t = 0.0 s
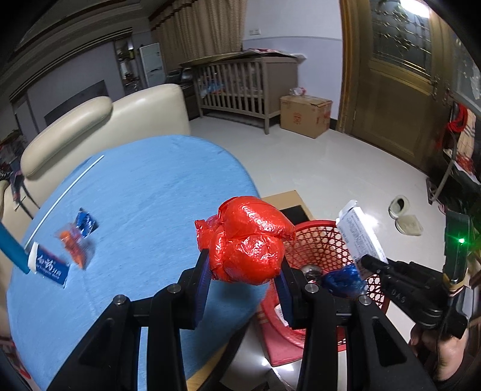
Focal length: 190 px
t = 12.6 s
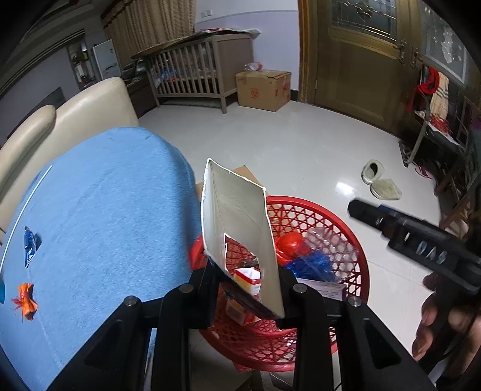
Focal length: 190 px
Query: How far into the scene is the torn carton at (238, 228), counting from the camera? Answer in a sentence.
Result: Relative to the camera, the torn carton at (238, 228) sits at a depth of 0.128 metres.
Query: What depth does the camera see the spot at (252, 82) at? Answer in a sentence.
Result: The z-distance from the camera to the spot at (252, 82) is 1.544 metres.
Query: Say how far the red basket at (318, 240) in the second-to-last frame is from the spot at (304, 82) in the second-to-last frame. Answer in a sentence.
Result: The vector from the red basket at (318, 240) in the second-to-last frame to the spot at (304, 82) in the second-to-last frame has a length of 2.216 metres.
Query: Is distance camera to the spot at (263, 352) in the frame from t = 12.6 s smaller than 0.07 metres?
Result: No
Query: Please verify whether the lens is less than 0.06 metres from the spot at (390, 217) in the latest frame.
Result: No
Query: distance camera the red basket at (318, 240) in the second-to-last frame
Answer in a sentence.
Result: Seen from the camera, the red basket at (318, 240) in the second-to-last frame lies at a depth of 0.358 metres.
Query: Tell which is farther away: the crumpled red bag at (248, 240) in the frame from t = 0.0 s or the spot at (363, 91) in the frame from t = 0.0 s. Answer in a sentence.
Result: For the crumpled red bag at (248, 240) in the frame from t = 0.0 s versus the spot at (363, 91) in the frame from t = 0.0 s, the deeper object is the spot at (363, 91) in the frame from t = 0.0 s.
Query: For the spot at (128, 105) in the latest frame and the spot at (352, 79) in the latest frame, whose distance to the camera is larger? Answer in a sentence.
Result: In terms of distance to the camera, between the spot at (128, 105) in the latest frame and the spot at (352, 79) in the latest frame the larger belongs to the spot at (352, 79) in the latest frame.
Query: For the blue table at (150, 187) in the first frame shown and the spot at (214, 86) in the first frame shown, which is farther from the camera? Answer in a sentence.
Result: Checking the blue table at (150, 187) in the first frame shown against the spot at (214, 86) in the first frame shown, the farther from the camera turns out to be the spot at (214, 86) in the first frame shown.
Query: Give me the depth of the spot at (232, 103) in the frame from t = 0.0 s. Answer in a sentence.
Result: The distance from the camera to the spot at (232, 103) in the frame from t = 0.0 s is 1.990 metres.
